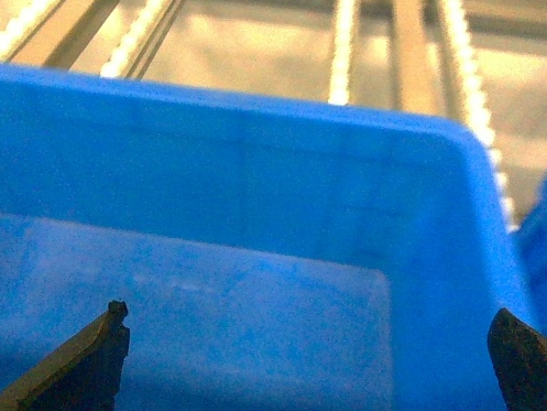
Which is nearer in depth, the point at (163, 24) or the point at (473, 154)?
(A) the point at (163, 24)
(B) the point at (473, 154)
(B)

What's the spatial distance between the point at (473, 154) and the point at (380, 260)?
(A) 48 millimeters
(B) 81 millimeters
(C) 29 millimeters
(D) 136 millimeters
(D)

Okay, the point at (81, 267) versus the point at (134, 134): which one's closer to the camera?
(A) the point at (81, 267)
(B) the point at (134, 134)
(B)

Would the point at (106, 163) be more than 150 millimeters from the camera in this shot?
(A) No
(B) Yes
(B)

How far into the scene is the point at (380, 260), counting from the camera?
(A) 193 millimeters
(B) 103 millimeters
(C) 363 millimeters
(C)

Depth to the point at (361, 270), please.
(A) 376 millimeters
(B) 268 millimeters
(A)

